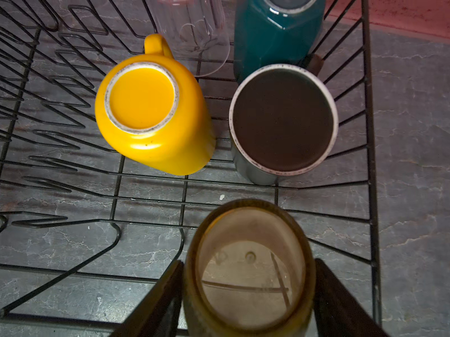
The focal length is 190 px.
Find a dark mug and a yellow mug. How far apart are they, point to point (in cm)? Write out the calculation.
Dark mug: at (283, 122), depth ~ 13.8 cm
Yellow mug: at (152, 116), depth ~ 13.3 cm
Gap across the image ~ 9.3 cm
Depth gap = 13.8 - 13.3 = 0.5 cm
Distance = sqrt(gap across the image**2 + depth gap**2) = sqrt(9.3**2 + 0.5**2) = 9.3 cm
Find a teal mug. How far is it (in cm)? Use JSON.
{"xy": [278, 26], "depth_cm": 13.9}
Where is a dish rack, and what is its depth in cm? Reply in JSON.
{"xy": [49, 47], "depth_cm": 27.9}
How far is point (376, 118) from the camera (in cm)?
26.8
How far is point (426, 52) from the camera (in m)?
0.286
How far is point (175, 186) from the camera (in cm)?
24.8
